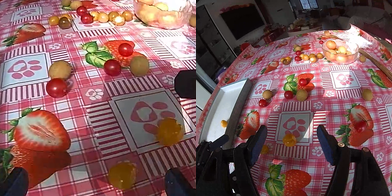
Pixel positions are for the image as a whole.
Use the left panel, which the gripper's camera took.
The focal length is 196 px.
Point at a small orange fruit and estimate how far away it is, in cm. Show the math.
Position in the image: (122, 176)
Opposite edges: (107, 174), (136, 176)
Size in pixels = √((136 - 107)² + (176 - 174)²) = 29 px
True size ≈ 2.2 cm
Depth = focal length × true size / size in pixels = 196 × 2.2 / 29 = 14.9 cm
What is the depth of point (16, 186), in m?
0.092
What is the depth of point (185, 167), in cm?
15.8
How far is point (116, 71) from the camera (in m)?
0.229
